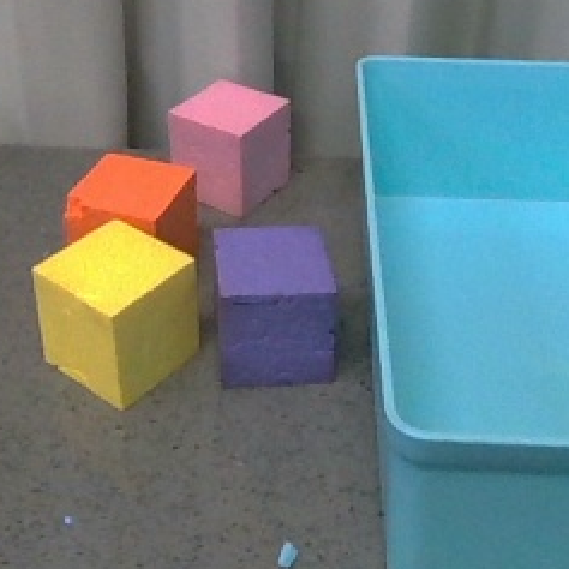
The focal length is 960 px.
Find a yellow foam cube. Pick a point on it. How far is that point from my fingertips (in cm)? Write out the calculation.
Where the fingertips would meet: pixel (309, 387), depth ~ 10.0 cm
Yellow foam cube: pixel (118, 310), depth ~ 44.6 cm
Forward = object depth - fingertip depth = 44.6 - 10.0 = 34.6 cm
Right of the fingertips ~ -6.2 cm
Down from the fingertips ~ 4.2 cm
Total distance = sqrt(forward**2 + right**2 + down**2) = sqrt(34.6**2 + (-6.2)**2 + 4.2**2) = 35.4 cm
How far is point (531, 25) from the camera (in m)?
0.692
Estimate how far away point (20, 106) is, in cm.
71.4
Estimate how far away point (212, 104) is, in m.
0.643
